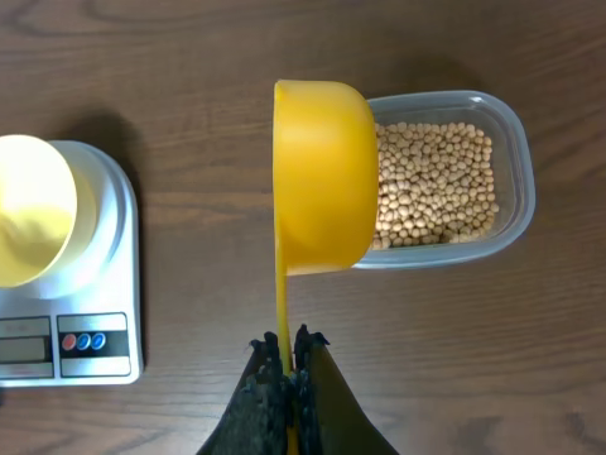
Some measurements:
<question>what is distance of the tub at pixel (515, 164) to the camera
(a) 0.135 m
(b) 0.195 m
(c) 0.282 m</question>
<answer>c</answer>
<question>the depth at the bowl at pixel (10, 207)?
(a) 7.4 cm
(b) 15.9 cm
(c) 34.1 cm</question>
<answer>c</answer>
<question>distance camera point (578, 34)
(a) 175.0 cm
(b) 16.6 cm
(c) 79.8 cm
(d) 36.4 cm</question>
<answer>d</answer>
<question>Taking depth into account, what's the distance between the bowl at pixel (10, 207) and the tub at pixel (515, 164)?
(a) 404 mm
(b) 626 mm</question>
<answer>a</answer>
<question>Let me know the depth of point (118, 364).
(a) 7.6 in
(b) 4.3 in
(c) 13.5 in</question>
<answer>c</answer>
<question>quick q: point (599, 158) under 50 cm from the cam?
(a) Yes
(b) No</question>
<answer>a</answer>
